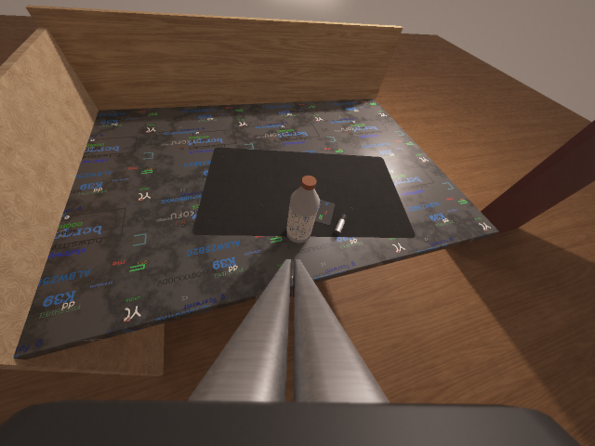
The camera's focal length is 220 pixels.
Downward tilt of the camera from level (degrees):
54
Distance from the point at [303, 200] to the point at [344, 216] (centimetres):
20.8
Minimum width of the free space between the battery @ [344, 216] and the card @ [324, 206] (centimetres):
1.9
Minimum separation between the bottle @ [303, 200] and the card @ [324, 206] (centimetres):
2.6
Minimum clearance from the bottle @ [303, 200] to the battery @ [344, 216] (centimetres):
6.4
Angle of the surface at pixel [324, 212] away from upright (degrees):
90
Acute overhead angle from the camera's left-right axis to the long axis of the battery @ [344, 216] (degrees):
66
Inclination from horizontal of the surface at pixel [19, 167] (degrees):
90
